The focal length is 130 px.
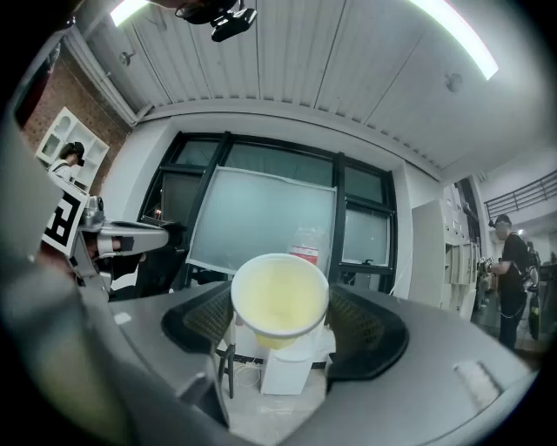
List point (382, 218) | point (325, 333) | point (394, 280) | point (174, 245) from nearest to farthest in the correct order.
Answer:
1. point (174, 245)
2. point (325, 333)
3. point (394, 280)
4. point (382, 218)

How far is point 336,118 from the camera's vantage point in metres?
1.392

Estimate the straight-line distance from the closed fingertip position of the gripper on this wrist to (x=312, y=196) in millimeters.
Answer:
1589

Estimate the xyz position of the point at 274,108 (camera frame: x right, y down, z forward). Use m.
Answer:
(-0.073, -1.394, 1.354)

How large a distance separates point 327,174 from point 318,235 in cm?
130.6

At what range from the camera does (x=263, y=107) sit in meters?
1.341

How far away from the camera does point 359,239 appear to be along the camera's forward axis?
1515 mm

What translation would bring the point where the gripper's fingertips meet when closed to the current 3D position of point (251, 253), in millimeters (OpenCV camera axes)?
(-318, 330, 1300)

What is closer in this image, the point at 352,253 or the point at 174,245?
the point at 174,245

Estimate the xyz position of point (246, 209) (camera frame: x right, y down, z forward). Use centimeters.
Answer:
(-39.4, -11.7, 150.3)

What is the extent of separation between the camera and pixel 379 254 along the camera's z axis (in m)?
1.487

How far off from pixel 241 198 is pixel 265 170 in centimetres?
53.3

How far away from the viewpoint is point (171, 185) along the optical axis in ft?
4.908

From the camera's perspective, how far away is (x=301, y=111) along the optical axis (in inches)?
54.00

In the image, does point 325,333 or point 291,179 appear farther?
point 291,179

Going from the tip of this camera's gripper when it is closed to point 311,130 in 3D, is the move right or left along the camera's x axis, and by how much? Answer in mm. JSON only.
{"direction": "right", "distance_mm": 399}

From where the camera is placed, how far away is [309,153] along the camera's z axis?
1779 mm

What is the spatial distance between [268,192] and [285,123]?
3.023 feet

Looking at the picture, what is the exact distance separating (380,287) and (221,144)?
9.818 feet

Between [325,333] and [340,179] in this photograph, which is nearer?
[325,333]

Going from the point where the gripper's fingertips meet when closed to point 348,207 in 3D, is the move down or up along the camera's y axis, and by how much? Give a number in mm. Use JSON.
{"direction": "up", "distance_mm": 206}

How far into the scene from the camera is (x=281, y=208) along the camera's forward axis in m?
1.537

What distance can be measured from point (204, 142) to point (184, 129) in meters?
0.437

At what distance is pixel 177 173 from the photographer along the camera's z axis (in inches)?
59.59

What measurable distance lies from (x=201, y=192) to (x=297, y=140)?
1.439 m

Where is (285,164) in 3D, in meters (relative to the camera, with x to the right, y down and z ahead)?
(0.078, -0.780, 1.763)

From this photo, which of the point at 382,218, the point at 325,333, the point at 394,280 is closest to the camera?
the point at 325,333
